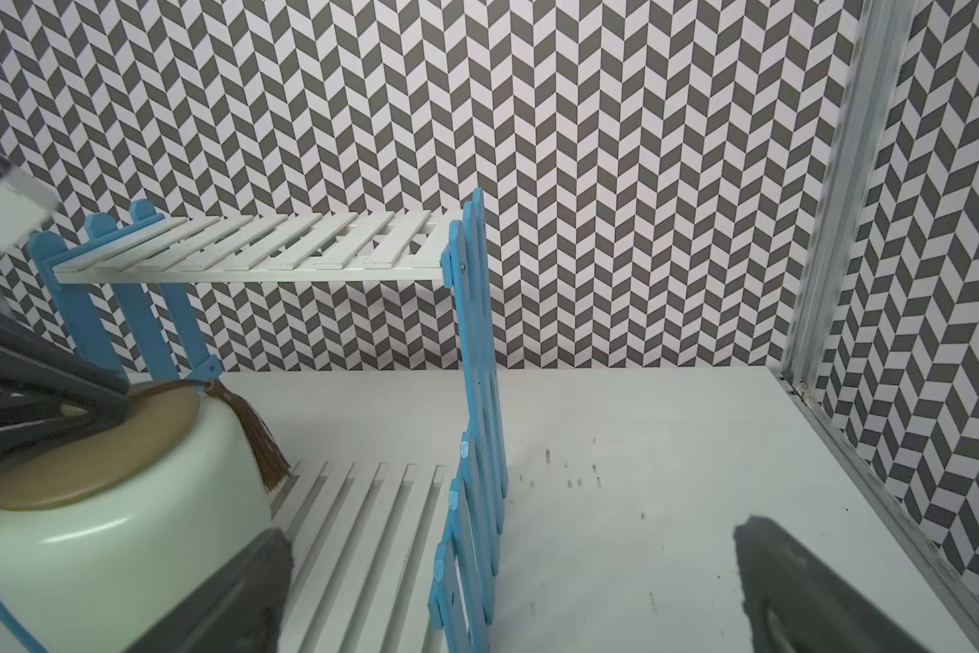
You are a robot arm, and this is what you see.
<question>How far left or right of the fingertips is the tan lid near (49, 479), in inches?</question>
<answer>The side-to-side move that centers the gripper on the tan lid near (49, 479) is 9.2in to the left.</answer>
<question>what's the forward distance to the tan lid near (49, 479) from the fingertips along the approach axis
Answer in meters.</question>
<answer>The fingertips would draw even with the tan lid near (49, 479) after a forward move of 0.103m.</answer>
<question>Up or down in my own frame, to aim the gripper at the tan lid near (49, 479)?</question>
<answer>For pointing at the tan lid near (49, 479), the required vertical shift in gripper coordinates is down.</answer>
